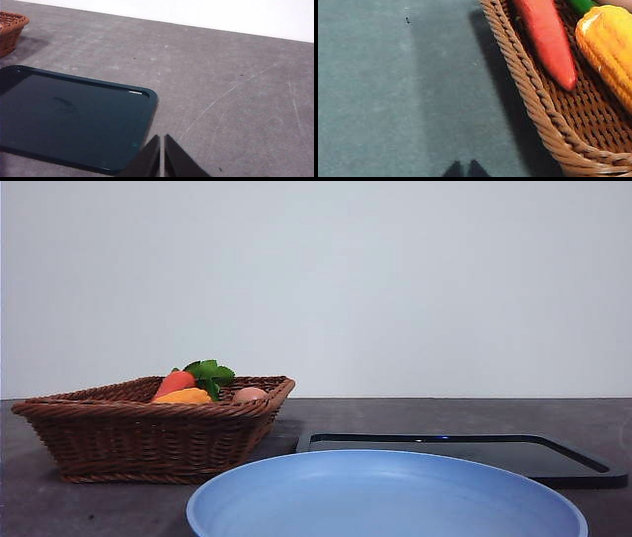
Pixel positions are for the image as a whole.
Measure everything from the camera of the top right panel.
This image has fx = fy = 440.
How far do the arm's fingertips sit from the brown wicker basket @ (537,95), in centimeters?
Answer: Approximately 13.2 centimeters.
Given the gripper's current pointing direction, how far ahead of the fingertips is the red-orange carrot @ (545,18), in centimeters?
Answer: About 24.8 centimeters, forward only.
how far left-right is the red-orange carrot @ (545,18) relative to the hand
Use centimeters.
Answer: That's 6.4 centimeters right.
